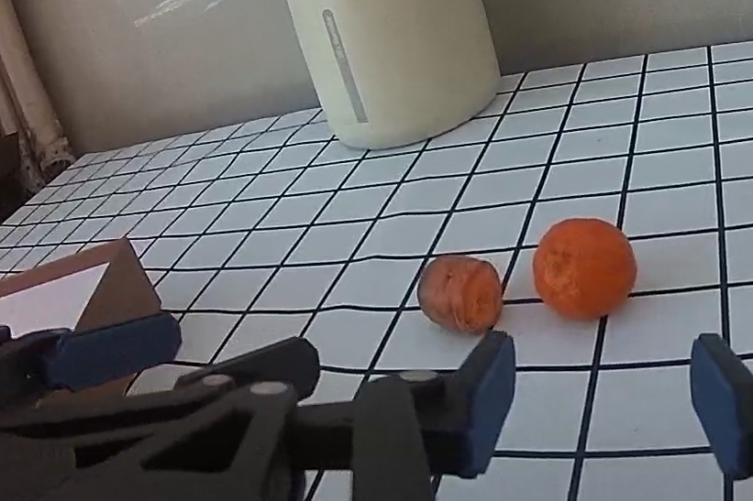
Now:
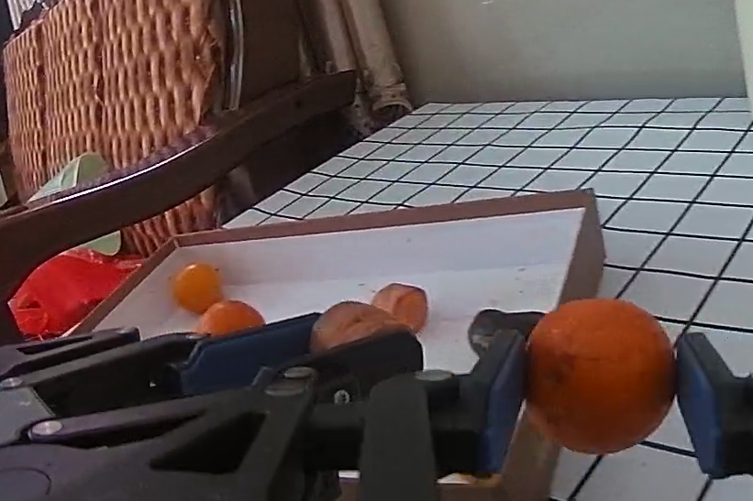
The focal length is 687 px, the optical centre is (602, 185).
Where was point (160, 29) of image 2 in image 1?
out of view
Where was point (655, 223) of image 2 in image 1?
[213, 258]
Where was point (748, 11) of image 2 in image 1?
[297, 19]
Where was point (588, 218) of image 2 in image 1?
[116, 272]
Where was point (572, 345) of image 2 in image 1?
moved
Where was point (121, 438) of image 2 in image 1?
on the gripper
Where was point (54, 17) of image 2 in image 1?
out of view
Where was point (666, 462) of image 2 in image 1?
out of view
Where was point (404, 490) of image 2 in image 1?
on the gripper
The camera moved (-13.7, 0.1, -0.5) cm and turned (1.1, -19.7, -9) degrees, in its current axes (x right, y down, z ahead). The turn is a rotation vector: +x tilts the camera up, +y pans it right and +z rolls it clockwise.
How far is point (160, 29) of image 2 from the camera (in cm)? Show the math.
In image 1: out of view, so can't triangulate
Depth by eye ~ 76.3 cm
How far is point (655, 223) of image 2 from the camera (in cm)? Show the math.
In image 1: (213, 258)
Lens distortion: too large to triangulate
Depth by eye ~ 43.2 cm
